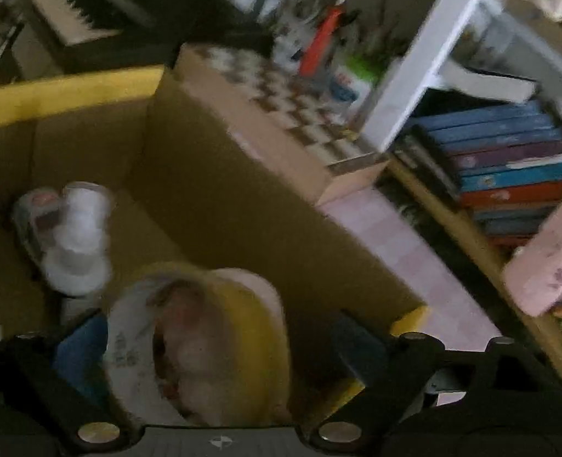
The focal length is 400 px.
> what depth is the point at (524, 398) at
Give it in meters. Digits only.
0.063
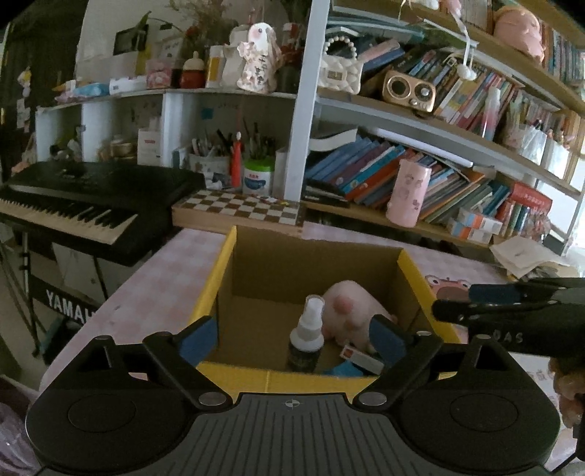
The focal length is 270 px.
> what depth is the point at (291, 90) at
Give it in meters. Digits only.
0.614
